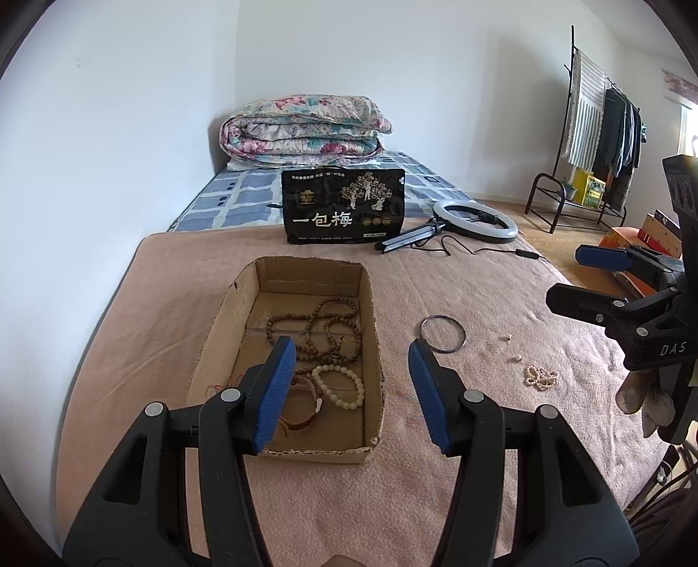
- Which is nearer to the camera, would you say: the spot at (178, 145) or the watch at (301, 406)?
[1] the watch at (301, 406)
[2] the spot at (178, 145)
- 1
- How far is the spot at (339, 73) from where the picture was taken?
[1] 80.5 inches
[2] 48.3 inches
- 2
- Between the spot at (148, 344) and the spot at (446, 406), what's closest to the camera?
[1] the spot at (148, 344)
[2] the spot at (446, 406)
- 2
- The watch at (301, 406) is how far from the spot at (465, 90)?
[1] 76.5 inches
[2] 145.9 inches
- 1
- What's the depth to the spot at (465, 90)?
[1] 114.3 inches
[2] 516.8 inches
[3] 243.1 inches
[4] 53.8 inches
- 4
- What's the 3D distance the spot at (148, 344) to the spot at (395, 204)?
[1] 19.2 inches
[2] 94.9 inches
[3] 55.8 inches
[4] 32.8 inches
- 1
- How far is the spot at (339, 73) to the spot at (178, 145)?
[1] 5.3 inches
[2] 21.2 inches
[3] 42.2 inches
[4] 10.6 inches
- 3
